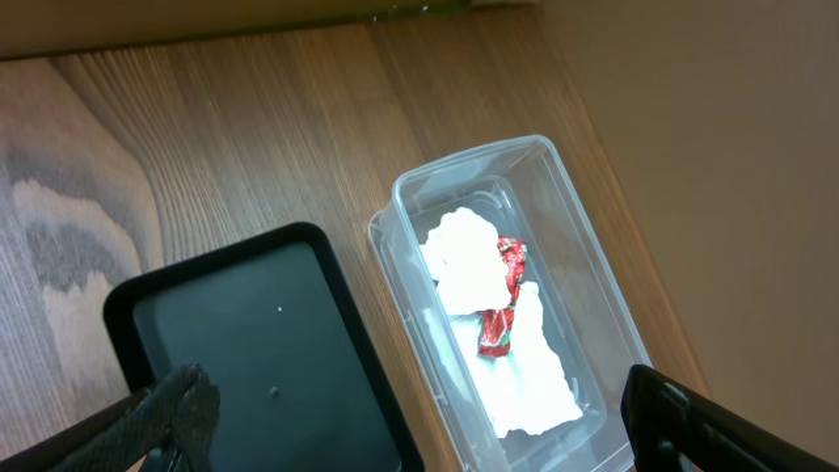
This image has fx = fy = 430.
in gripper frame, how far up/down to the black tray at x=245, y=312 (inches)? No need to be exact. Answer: Down by 6 in
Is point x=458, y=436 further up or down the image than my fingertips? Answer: Down
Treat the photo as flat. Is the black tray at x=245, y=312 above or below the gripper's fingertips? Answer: Above
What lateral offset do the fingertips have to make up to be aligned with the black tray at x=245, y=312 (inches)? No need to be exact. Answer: Left by 6 in
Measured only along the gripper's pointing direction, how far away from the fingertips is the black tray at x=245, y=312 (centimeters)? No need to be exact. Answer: Around 25 cm
